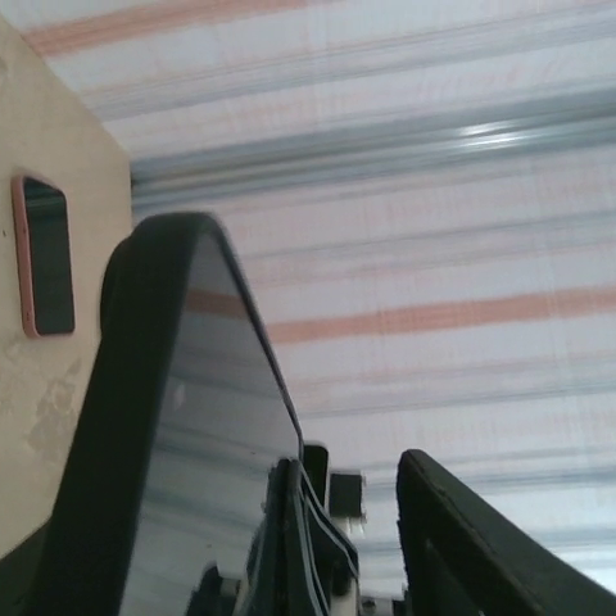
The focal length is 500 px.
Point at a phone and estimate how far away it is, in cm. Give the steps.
Pixel: (39, 202)
Edges: (37, 178), (49, 334)
Size in pixels = √((49 − 37)² + (334 − 178)²) = 156 px
Real size ≈ 14.6 cm
Depth = focal length × real size ÷ size in pixels = 500 × 14.6 ÷ 156 = 46.8 cm
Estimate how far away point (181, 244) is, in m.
0.068
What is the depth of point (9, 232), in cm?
43.3
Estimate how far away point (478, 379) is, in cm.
67.6
